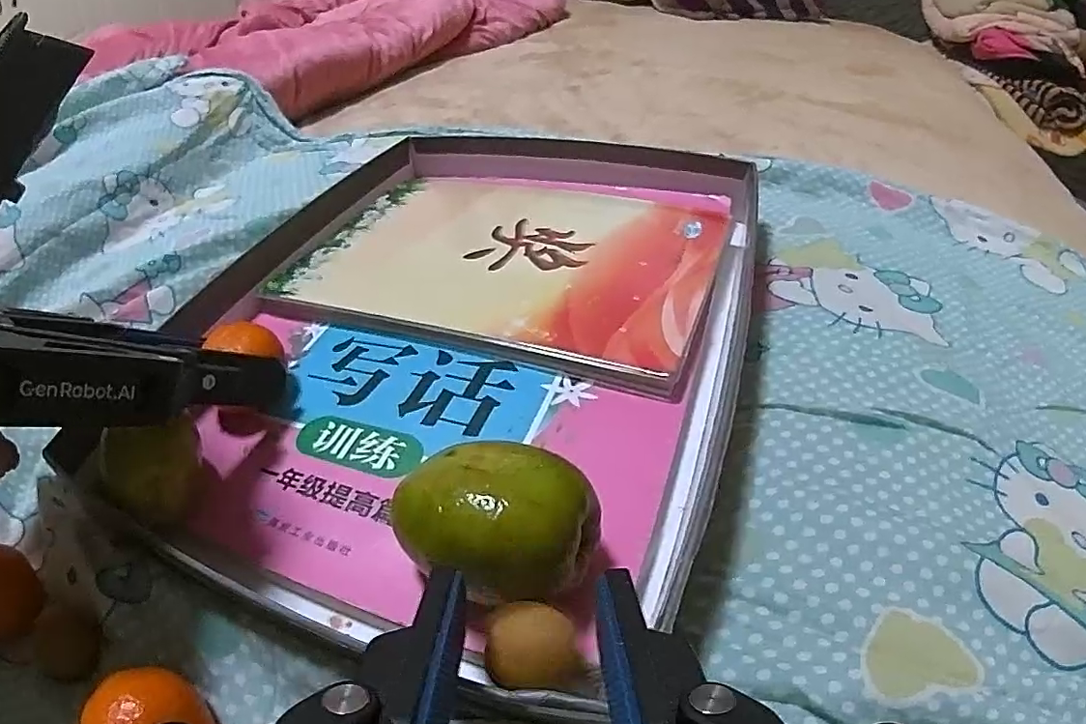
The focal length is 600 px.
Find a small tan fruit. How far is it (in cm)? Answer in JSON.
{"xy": [530, 643], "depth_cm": 12.6}
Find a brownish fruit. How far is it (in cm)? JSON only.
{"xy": [65, 641], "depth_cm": 14.1}
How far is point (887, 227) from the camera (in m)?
0.30
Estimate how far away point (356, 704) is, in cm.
7.3
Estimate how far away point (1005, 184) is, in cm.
38.4
